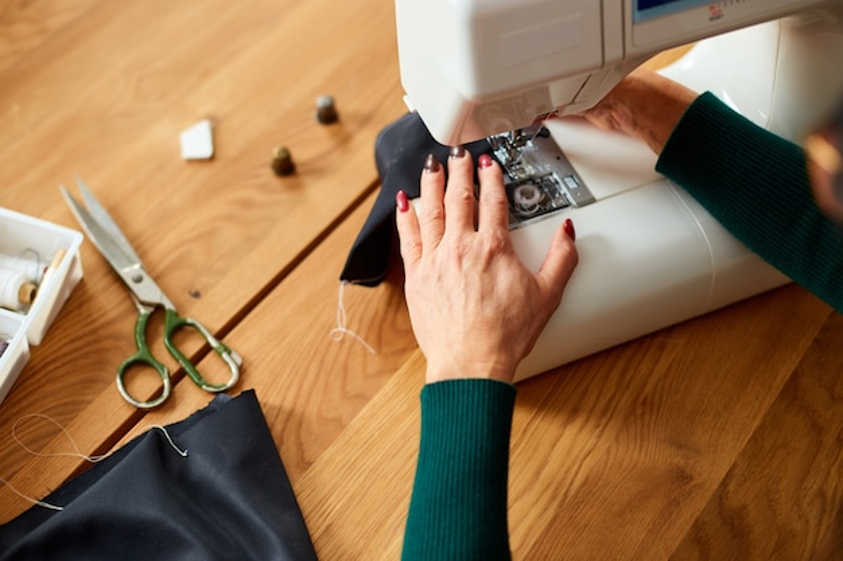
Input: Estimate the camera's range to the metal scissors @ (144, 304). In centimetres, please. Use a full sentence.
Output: Along the camera's viewing axis, the metal scissors @ (144, 304) is 114.6 centimetres out.
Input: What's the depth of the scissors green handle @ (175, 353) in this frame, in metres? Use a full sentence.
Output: Looking through the camera, the scissors green handle @ (175, 353) is about 1.117 metres away.
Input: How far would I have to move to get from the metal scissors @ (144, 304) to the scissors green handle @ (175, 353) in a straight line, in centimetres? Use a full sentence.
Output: Between the metal scissors @ (144, 304) and the scissors green handle @ (175, 353), the distance is 5.6 centimetres.
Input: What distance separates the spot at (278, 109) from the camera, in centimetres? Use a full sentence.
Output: Along the camera's viewing axis, the spot at (278, 109) is 128.8 centimetres out.
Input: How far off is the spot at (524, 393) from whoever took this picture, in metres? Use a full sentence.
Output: The spot at (524, 393) is at a depth of 1.096 metres.
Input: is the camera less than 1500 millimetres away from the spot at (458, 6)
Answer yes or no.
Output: yes
